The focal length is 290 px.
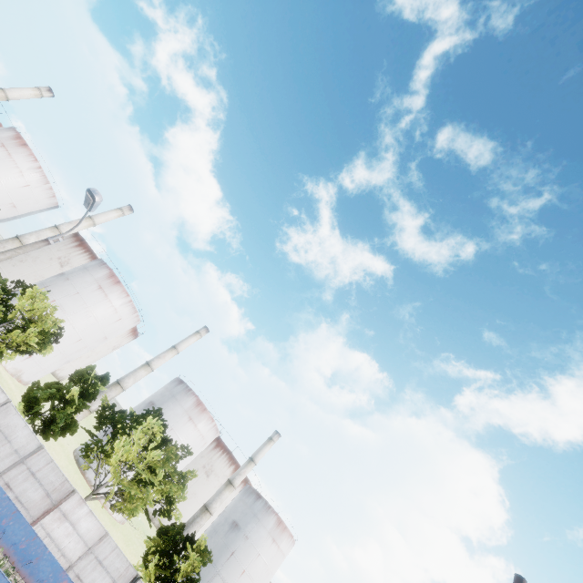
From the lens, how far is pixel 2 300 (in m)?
19.8

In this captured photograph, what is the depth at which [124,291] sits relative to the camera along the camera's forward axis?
154ft

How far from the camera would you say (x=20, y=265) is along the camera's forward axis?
7119 centimetres

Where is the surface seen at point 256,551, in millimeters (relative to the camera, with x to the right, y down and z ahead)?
(-5666, 42016, 47094)

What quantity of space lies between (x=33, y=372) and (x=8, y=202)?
2642 cm

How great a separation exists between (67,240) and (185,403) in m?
61.9

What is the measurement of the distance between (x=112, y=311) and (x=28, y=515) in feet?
116

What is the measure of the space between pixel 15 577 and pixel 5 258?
13.2 meters

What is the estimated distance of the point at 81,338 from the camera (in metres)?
44.0

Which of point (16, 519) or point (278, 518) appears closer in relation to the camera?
point (16, 519)

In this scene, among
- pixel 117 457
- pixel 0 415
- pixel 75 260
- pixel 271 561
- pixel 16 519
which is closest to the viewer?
pixel 16 519

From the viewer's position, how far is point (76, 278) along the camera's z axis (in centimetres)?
4466

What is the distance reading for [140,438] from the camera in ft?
66.9

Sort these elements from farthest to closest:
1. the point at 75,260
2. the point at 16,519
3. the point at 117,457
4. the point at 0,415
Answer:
the point at 75,260, the point at 117,457, the point at 0,415, the point at 16,519

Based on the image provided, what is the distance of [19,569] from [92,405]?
34.2 meters

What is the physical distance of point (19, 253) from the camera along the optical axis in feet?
32.5

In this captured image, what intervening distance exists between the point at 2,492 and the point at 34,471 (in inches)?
106

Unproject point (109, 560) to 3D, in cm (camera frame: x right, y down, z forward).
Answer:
(-1009, 1495, 1619)

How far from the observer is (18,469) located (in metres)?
15.2

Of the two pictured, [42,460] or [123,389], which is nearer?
[42,460]

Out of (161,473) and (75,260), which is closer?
(161,473)

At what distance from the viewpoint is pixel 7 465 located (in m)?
15.1

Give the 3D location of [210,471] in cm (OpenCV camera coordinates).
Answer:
(-2195, 4899, 7938)
